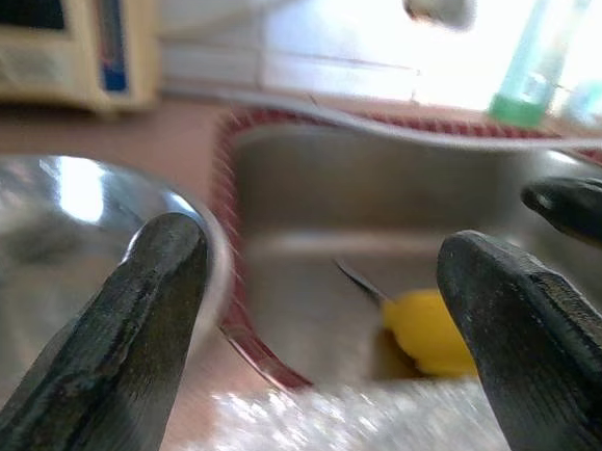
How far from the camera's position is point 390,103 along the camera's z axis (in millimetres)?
494

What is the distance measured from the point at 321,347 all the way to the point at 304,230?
0.143 m

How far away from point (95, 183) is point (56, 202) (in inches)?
0.76

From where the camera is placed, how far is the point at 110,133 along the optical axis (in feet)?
1.012

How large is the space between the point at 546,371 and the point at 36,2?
1.035 feet

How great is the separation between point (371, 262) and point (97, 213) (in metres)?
0.323

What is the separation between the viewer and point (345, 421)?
0.334 ft

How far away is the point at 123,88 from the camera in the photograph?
0.290 m

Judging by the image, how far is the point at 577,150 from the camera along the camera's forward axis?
45.8 cm

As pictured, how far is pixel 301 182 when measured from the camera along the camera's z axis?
434 mm

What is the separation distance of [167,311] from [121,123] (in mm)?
297

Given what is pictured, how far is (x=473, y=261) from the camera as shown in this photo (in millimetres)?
90

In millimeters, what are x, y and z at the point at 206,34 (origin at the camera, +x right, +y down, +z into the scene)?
(-99, -198, 427)

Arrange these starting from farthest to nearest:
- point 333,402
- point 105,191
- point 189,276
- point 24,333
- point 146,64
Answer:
1. point 146,64
2. point 105,191
3. point 24,333
4. point 333,402
5. point 189,276

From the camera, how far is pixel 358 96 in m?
0.495

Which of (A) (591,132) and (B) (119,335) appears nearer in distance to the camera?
(B) (119,335)

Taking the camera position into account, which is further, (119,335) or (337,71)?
(337,71)

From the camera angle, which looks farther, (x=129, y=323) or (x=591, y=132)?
(x=591, y=132)

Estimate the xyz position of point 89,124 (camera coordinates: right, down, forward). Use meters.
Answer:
(-0.163, -0.078, 0.316)

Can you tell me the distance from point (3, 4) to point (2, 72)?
4.1 cm

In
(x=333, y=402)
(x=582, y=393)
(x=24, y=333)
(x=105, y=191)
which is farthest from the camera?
(x=105, y=191)

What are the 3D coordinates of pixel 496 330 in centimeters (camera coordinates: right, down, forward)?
(3.7, 2.0, 7.9)

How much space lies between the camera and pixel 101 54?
27.4cm
